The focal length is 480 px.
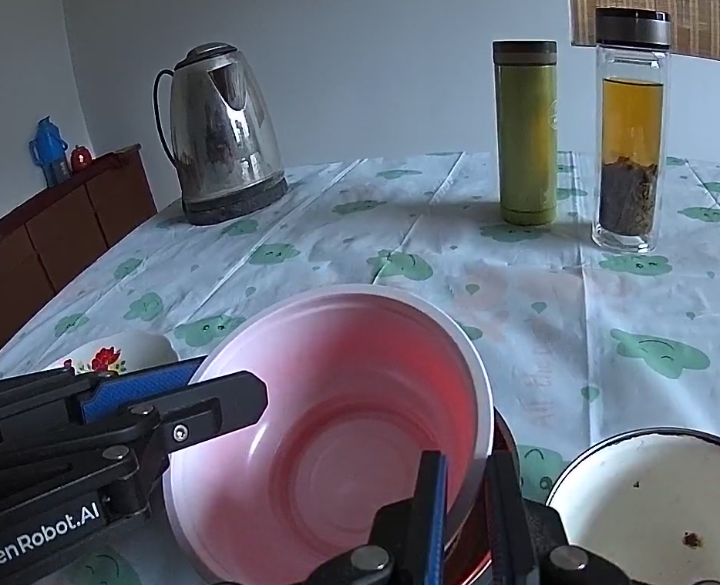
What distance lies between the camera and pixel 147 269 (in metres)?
0.558

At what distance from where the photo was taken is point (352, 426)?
19.3cm

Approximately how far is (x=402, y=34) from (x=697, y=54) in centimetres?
109.7

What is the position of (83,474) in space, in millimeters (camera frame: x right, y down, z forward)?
(-62, 36, 84)

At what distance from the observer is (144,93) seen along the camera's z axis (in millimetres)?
2135

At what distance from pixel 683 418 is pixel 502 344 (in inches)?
4.97

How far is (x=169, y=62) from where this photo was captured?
199.2 cm

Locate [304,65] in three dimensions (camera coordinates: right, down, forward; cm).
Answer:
(-26.6, -93.2, 179.3)

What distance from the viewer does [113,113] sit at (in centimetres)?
226.3

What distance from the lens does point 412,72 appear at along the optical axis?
1.666 meters

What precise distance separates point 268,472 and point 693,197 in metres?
0.548

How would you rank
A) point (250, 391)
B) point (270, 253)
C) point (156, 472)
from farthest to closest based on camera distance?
point (270, 253)
point (250, 391)
point (156, 472)

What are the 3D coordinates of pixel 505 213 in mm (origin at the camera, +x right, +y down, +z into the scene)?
(146, -83, 466)

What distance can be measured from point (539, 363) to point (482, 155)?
0.491m

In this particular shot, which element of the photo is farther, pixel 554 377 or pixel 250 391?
pixel 554 377

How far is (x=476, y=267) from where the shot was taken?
38.9 centimetres

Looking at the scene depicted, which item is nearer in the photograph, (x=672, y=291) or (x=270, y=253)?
(x=672, y=291)

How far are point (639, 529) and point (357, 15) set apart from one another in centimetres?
187.6

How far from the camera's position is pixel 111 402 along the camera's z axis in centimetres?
15.2

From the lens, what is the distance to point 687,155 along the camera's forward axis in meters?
1.413

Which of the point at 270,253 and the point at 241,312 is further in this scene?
the point at 270,253

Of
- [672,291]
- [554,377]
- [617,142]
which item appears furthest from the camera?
[617,142]

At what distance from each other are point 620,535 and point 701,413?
0.327 ft
